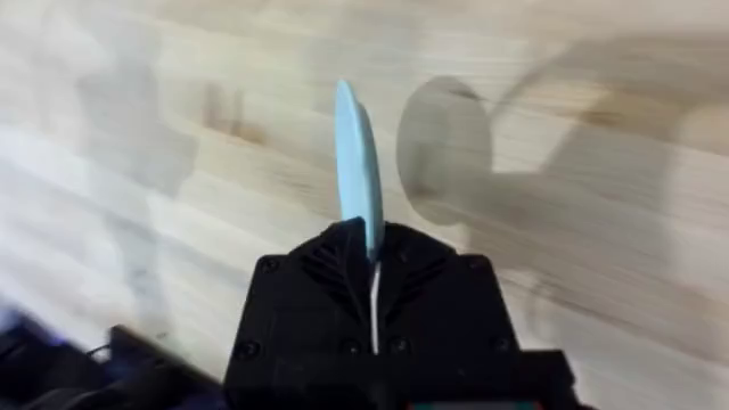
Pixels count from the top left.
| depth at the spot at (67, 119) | 20.3 inches |
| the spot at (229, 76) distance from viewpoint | 16.0 inches |
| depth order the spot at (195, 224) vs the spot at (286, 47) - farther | the spot at (195, 224) |
